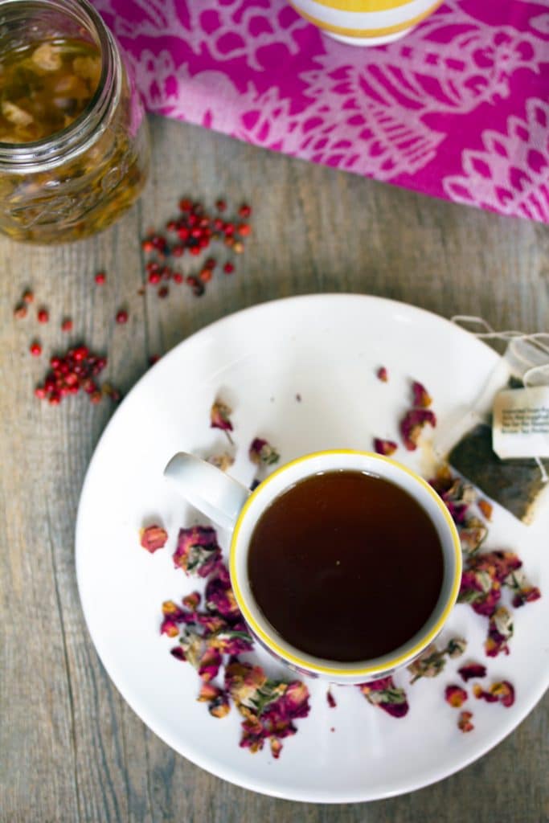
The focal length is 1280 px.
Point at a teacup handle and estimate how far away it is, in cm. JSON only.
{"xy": [207, 488], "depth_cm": 45.8}
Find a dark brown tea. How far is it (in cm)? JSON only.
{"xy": [345, 566], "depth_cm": 47.0}
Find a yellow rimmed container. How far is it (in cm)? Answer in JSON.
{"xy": [252, 506], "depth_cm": 46.3}
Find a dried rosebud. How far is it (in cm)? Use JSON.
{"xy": [436, 659], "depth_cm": 51.7}
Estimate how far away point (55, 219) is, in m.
0.529
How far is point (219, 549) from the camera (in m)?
0.529
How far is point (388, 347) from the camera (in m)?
0.542
